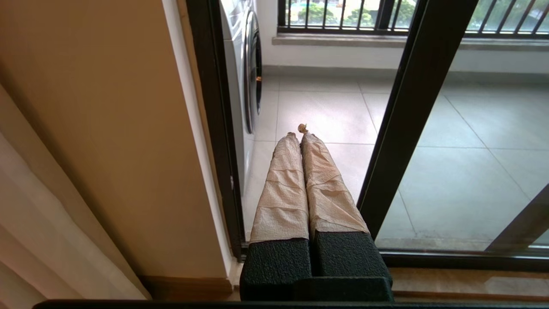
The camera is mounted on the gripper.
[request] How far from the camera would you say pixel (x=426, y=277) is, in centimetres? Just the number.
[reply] 99.7
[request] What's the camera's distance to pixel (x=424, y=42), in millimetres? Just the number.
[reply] 494
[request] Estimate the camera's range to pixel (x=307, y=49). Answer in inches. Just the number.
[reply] 75.8
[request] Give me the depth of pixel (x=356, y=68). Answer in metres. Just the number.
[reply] 2.004
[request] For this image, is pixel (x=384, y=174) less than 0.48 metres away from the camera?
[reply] nope
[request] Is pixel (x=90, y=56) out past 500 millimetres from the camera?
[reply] nope
